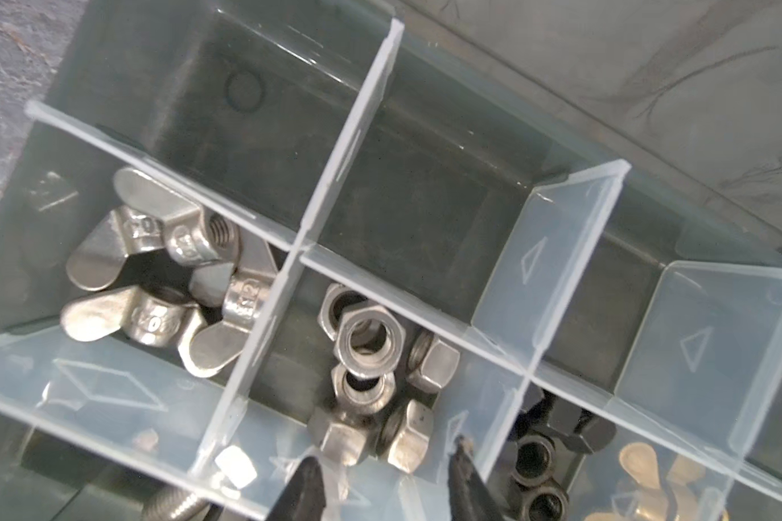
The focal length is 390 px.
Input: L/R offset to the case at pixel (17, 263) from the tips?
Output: Probably 10.5 cm to the left.
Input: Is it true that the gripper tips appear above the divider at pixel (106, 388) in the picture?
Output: No.
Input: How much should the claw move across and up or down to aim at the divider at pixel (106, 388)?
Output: 8.3 cm to the left and 0.2 cm up in the gripper's frame.
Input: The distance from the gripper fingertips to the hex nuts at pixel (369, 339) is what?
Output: I estimate 5.9 cm.
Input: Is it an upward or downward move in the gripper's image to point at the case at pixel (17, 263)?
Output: Up, in the image.
